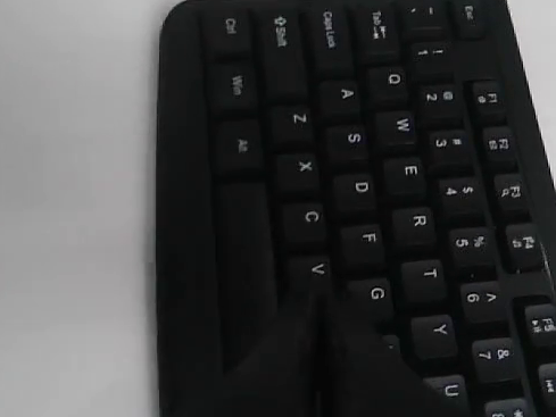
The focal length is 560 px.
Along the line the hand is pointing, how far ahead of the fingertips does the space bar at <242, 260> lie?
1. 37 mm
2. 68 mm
2. 68 mm
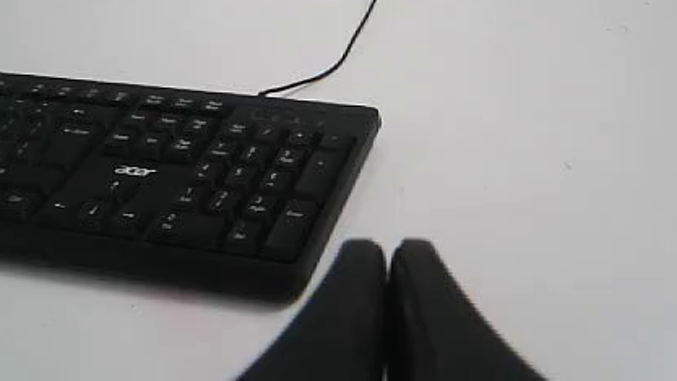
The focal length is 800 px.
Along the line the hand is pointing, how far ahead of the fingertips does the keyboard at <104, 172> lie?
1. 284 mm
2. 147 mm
1. 284 mm
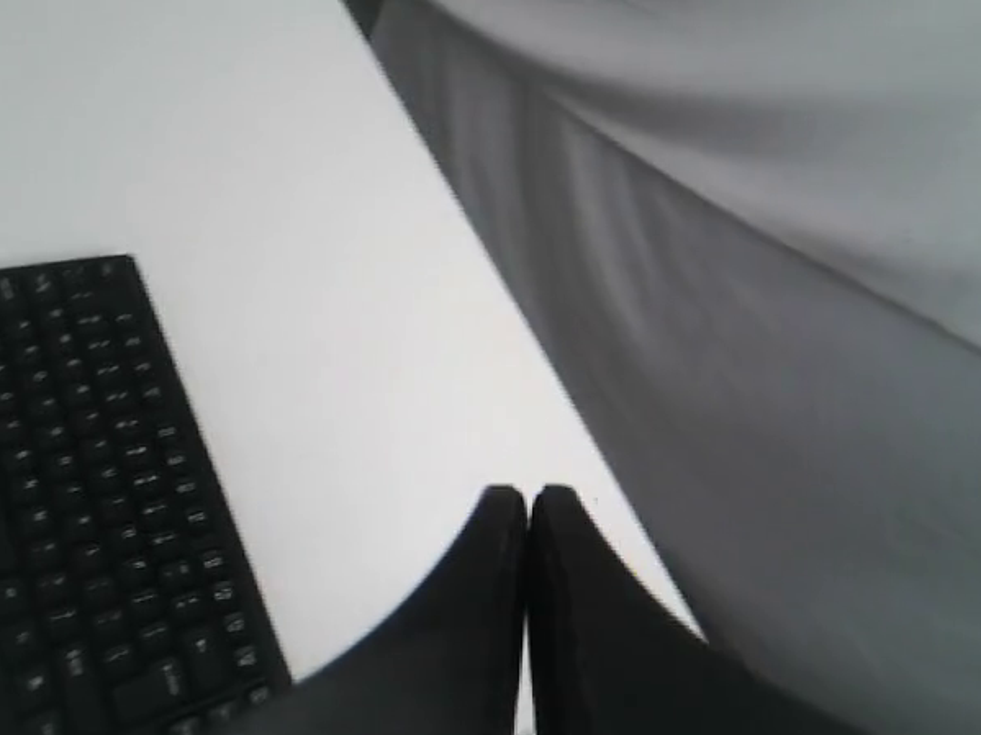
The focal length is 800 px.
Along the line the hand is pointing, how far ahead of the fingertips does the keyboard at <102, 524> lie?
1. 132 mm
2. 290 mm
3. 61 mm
2. 290 mm
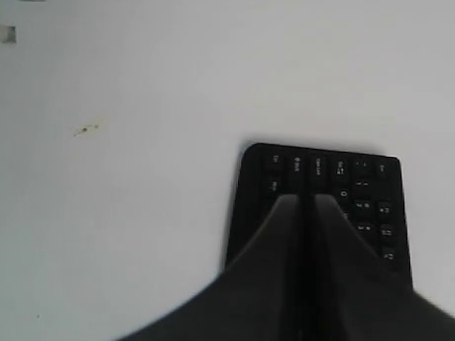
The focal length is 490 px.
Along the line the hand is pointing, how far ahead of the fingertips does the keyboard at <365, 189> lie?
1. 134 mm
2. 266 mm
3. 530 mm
2. 266 mm
